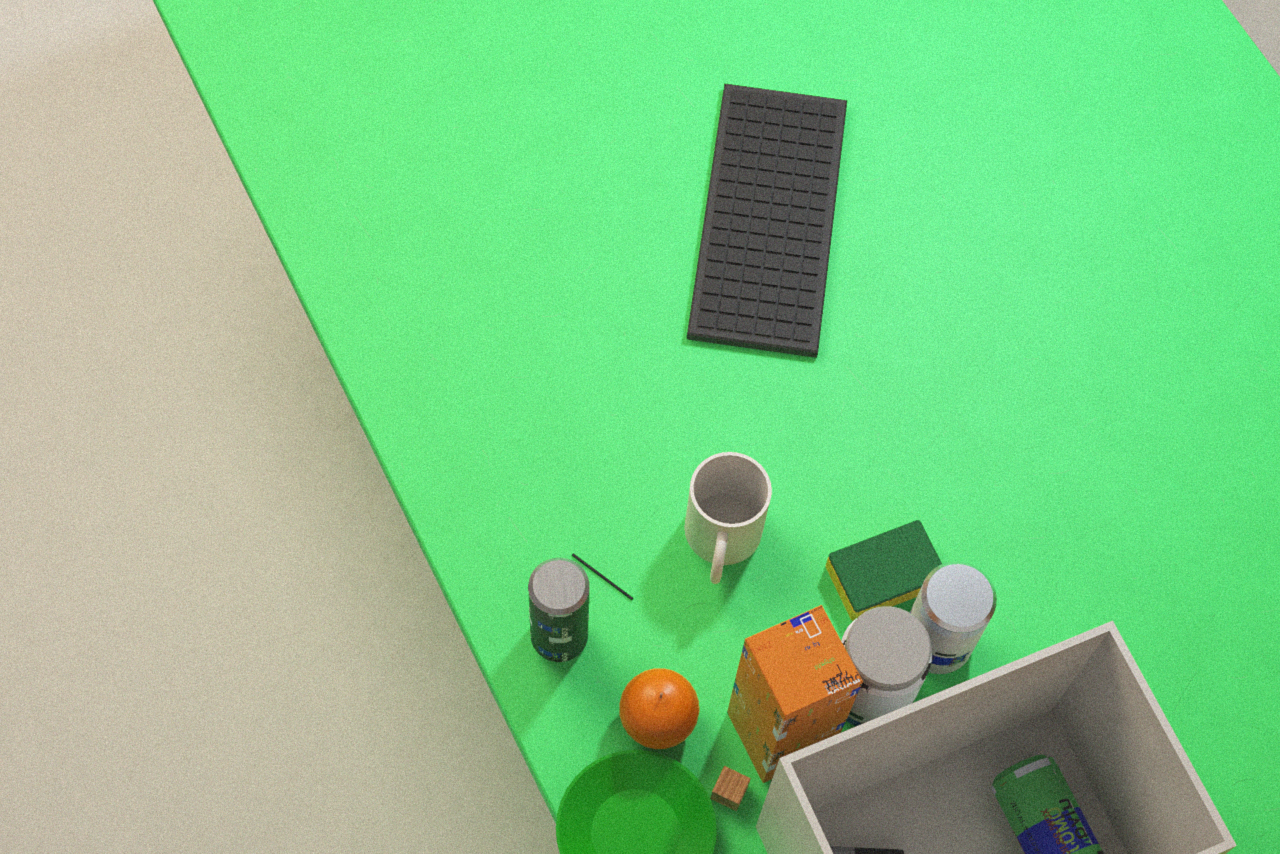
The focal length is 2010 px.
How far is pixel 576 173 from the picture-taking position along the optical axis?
2063 mm

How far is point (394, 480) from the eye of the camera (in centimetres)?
191.0

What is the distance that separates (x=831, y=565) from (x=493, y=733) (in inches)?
29.46

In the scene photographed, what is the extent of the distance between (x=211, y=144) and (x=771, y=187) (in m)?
1.079

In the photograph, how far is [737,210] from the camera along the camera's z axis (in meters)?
2.030

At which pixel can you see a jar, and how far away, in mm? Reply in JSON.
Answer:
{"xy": [886, 661], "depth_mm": 1720}

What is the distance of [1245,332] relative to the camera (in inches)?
79.12

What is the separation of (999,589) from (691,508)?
306mm

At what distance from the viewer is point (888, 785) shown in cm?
179.6

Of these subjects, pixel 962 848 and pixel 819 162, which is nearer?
pixel 962 848

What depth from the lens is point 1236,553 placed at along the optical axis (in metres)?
1.907

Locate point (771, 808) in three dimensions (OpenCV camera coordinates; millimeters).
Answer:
(110, 319, 1682)

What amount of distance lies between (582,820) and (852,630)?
292 mm

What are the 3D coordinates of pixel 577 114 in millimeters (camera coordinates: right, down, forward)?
(-65, -325, 2093)

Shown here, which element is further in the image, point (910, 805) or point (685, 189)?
point (685, 189)

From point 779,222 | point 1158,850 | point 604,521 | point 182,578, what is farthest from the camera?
point 182,578

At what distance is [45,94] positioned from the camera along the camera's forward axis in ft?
9.341

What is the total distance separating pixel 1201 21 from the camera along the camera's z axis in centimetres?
217.2
